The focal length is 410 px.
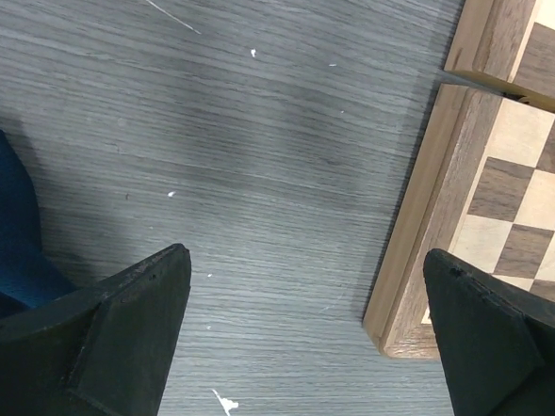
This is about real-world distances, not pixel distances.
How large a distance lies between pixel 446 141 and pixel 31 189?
180mm

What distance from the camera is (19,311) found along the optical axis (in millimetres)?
159

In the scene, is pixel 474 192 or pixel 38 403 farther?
pixel 474 192

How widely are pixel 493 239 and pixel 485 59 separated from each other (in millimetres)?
90

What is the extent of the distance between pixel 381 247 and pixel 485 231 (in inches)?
2.15

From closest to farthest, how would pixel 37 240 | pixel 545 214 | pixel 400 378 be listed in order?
1. pixel 37 240
2. pixel 545 214
3. pixel 400 378

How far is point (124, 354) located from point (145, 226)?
99mm

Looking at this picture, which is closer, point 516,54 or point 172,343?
point 172,343

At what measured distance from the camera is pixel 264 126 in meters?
0.189

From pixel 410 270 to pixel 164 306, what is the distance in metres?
0.124

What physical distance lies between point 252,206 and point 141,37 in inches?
3.41

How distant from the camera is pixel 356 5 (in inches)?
7.05

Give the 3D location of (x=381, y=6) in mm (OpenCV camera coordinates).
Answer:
(47, -92, 181)

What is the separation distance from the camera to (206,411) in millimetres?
233

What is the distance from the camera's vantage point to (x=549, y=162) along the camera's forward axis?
0.632 ft

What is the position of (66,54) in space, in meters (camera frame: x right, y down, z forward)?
(-0.082, -0.060, 0.165)

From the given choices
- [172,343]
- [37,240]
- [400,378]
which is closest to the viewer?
[172,343]

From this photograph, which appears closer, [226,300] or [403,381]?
[226,300]

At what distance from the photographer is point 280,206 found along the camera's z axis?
0.203 m

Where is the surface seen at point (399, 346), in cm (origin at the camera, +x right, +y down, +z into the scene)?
(6.5, 7.4, 21.2)

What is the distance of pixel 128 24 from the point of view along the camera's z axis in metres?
0.166

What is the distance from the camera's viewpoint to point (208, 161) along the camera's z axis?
0.620 ft

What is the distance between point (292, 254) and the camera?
0.212m
